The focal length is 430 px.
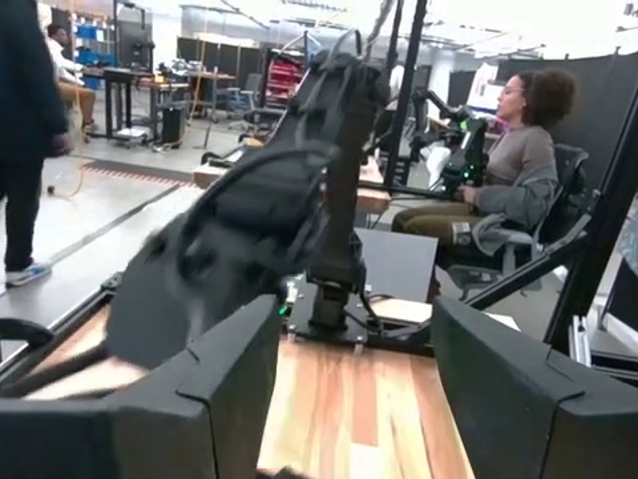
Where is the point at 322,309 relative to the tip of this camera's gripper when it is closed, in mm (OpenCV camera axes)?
(-6, 91, 578)

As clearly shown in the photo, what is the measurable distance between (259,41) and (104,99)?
2.150 metres

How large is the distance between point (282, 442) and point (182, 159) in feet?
17.150

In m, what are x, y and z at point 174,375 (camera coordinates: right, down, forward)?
(-0.022, 0.021, 0.065)

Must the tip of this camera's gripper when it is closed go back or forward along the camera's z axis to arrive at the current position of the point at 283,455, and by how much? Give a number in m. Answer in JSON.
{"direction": "forward", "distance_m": 0.360}

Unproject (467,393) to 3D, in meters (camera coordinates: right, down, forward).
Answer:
(0.030, 0.031, 0.086)

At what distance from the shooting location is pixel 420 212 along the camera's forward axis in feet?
6.608

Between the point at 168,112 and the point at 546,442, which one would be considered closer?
the point at 546,442

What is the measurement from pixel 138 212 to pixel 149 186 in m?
0.788

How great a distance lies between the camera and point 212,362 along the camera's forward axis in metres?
0.069

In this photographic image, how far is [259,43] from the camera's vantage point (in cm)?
525.9

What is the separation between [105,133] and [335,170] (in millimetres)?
5935

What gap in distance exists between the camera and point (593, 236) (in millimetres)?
597

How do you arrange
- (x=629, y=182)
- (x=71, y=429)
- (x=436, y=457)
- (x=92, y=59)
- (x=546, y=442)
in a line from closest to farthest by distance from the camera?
(x=71, y=429)
(x=546, y=442)
(x=436, y=457)
(x=629, y=182)
(x=92, y=59)

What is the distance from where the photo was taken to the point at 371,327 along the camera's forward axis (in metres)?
0.704

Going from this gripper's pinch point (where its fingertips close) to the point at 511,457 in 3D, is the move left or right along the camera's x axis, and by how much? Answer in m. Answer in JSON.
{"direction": "right", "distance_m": 0.021}

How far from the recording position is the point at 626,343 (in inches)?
102.31

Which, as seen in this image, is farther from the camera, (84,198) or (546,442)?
(84,198)

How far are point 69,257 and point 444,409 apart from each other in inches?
105.43

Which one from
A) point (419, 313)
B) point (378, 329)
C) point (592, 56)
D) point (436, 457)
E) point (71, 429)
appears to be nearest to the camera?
point (71, 429)

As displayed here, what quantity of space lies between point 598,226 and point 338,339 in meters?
0.408

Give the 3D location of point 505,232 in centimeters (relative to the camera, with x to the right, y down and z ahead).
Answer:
(83.5, -3.2, 191.7)

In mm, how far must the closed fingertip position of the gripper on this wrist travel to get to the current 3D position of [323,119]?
277

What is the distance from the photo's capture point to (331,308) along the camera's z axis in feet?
2.244

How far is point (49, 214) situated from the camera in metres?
3.248

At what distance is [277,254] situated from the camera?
0.253 meters

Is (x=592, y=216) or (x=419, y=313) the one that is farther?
(x=419, y=313)
